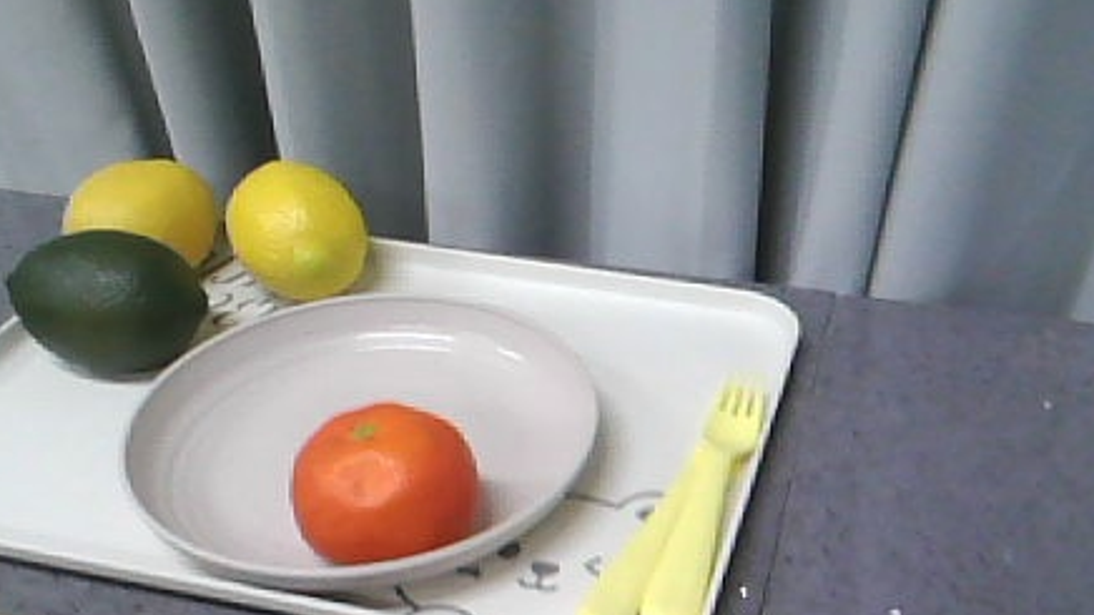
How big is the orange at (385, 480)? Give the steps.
True size ≈ 6.9 cm
Edges: (292, 504), (472, 459)
Size in pixels = √((472 - 292)² + (504 - 459)²) = 186 px
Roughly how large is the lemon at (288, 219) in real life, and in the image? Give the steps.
True size ≈ 7.2 cm
Edges: (246, 177), (351, 282)
Size in pixels = √((351 - 246)² + (282 - 177)²) = 148 px
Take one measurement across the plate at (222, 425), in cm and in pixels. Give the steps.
True size ≈ 19.5 cm
Edges: (124, 444), (593, 444)
Size in pixels = 593 - 124 = 469 px
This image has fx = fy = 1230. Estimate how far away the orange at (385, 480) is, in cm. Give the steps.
Depth = focal length · true size / size in pixels = 1230 · 6.9 / 186 = 45.6 cm
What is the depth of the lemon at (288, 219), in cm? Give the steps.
Depth = focal length · true size / size in pixels = 1230 · 7.2 / 148 = 59.8 cm
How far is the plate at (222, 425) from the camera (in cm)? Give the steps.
Depth = focal length · true size / size in pixels = 1230 · 19.5 / 469 = 51.1 cm
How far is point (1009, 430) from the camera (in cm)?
56.2
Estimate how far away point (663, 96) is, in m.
0.621
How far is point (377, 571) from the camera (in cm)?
44.7
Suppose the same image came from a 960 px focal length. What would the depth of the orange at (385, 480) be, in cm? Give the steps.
Depth = focal length · true size / size in pixels = 960 · 6.9 / 186 = 35.6 cm
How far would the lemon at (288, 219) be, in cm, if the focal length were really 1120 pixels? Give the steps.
Depth = focal length · true size / size in pixels = 1120 · 7.2 / 148 = 54.5 cm
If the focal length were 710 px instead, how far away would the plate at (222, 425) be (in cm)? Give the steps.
Depth = focal length · true size / size in pixels = 710 · 19.5 / 469 = 29.5 cm
